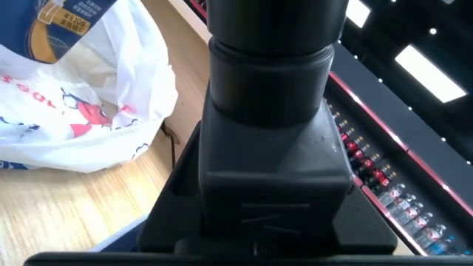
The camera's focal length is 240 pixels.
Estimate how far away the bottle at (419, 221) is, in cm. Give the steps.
True span ≈ 21.3 cm
Edge pixels: (407, 231), (432, 213)
Span in pixels = √((432 − 407)² + (231 − 213)²) = 31 px
Distance = focal length × true span ÷ span in pixels = 240 × 21.3 ÷ 31 = 164.9 cm
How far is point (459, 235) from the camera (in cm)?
160.8
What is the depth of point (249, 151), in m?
0.061
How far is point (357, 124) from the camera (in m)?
1.895
